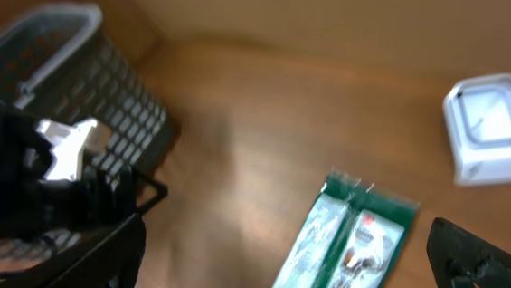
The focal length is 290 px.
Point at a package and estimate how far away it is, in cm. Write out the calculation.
Pixel: (345, 252)
Edge pixels: (304, 225), (390, 268)
Size in pixels = √((390 - 304)² + (268 - 225)²) = 96 px
Actual size ≈ 13.2 cm
Distance from the camera = focal length · actual size / size in pixels = 290 · 13.2 / 96 = 39.9 cm
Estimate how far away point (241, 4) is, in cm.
62.0
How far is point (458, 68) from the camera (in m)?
0.49
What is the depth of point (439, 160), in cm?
44.3
